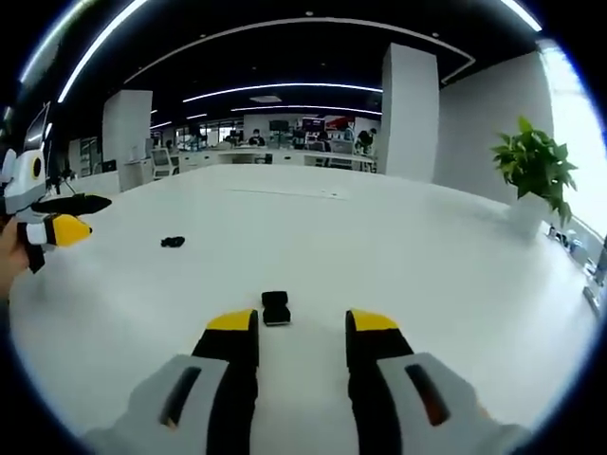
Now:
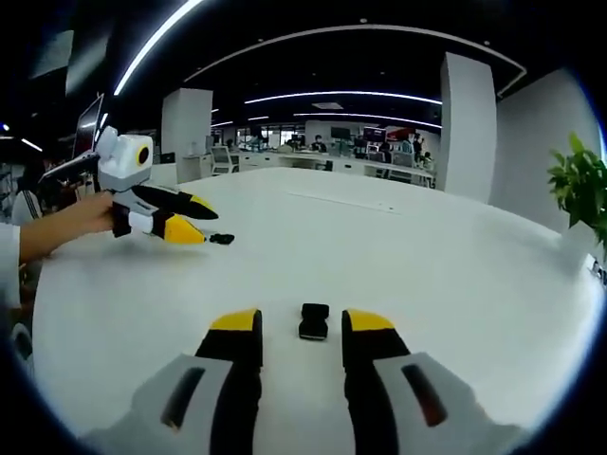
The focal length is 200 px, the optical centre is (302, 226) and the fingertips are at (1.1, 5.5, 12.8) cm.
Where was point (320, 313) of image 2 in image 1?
[280, 300]
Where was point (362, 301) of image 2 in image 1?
[325, 289]
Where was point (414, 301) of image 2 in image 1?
[373, 280]
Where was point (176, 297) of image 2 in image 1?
[137, 306]
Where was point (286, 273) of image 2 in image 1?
[242, 267]
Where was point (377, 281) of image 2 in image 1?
[332, 265]
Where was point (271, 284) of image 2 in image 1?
[229, 279]
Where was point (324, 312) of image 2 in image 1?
[283, 298]
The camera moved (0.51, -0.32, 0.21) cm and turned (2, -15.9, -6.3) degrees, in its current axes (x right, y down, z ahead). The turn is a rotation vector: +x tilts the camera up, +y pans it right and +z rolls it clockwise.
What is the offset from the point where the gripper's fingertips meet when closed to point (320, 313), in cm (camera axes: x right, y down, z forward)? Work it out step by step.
In image 1: (280, 300)
Lens distortion: too large to triangulate
Depth by eye ≈ 13.7 cm
Right of the camera ≈ 1.3 cm
Down from the camera ≈ 6.4 cm
From the fingertips = (right, down, depth) - fingertips = (1.3, 6.4, 13.7) - (1.1, 5.5, 12.8) = (0.2, 0.9, 0.9) cm
Between the fingers? maybe
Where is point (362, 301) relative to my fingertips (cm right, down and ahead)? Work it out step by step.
In image 1: (325, 289)
Lens distortion: too large to triangulate
Depth by eye ≈ 15.9 cm
Right of the camera ≈ 5.2 cm
Down from the camera ≈ 6.5 cm
From the fingertips = (right, down, depth) - fingertips = (5.2, 6.5, 15.9) - (1.1, 5.5, 12.8) = (4.1, 1.0, 3.1) cm
Between the fingers? no
